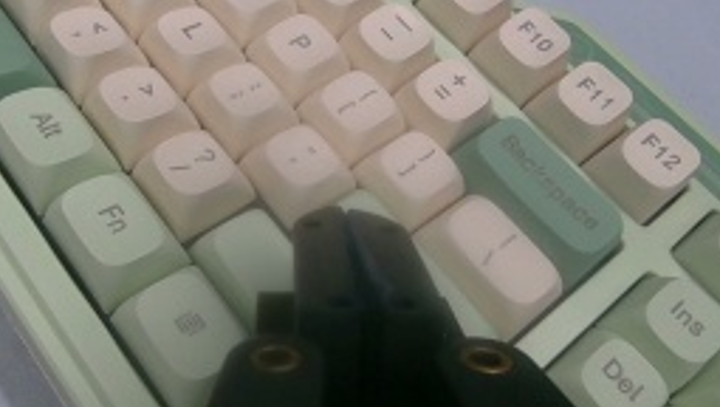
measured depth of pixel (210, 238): 0.106 m
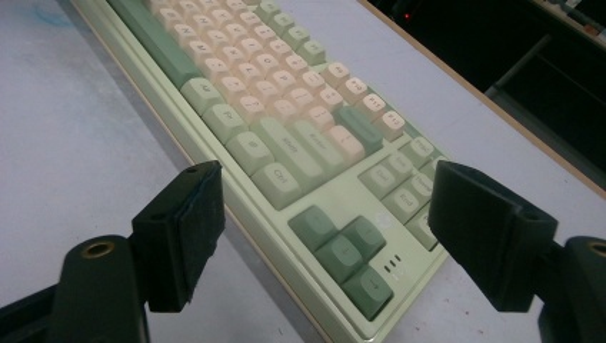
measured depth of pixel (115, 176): 0.155 m
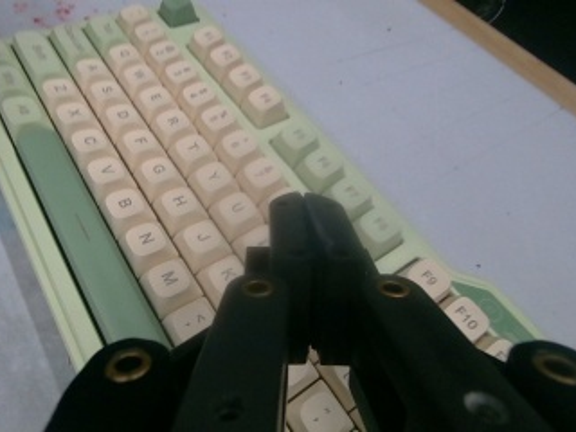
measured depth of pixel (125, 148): 0.169 m
